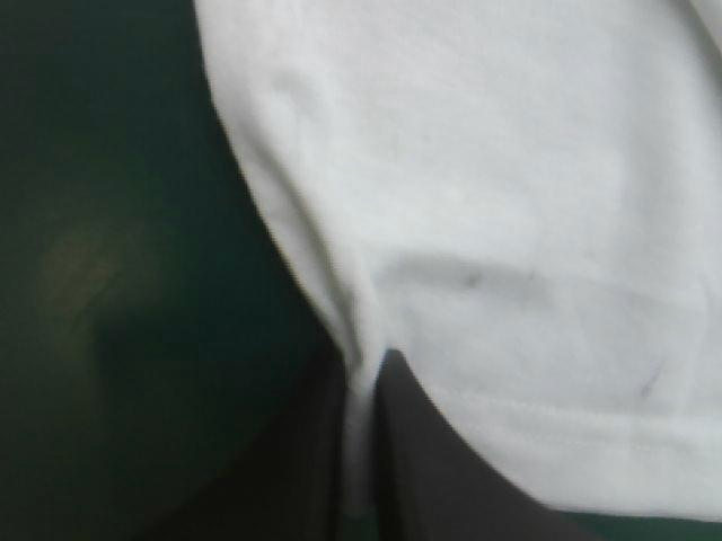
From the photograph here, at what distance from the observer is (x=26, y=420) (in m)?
0.113

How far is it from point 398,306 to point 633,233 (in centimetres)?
5.5

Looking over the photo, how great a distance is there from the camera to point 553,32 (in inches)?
4.77

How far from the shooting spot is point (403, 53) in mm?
116

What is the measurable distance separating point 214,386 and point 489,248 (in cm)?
6.4

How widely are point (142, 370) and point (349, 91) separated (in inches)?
2.78

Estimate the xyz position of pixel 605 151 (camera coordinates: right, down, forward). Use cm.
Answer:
(5.5, -2.0, 12.4)

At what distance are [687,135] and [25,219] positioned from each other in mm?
137

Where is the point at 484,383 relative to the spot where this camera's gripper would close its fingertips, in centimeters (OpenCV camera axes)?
(2.6, -0.1, 0.0)

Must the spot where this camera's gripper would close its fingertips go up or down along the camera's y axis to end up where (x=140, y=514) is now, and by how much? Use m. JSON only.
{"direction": "down", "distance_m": 0.026}

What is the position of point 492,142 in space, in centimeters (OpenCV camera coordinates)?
(2.9, -2.2, 12.0)

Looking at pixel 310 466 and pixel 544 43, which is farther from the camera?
pixel 544 43

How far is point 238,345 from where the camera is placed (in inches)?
4.55

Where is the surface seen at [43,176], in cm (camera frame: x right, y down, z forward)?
(-5.8, -1.2, 10.4)

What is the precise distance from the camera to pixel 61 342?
11.1 cm

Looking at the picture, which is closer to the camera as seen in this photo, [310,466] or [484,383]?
[310,466]

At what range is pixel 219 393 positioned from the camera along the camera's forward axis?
11.7cm

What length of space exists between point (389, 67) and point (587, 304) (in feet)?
0.218

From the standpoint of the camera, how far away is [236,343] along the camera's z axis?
115 millimetres

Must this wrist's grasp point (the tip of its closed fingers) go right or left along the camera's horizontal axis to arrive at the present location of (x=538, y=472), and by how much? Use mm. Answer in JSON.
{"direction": "right", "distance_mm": 38}

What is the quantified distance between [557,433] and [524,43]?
85 mm

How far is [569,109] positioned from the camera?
0.123 m

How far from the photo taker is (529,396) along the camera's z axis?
122mm

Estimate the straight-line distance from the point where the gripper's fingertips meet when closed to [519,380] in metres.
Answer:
0.034
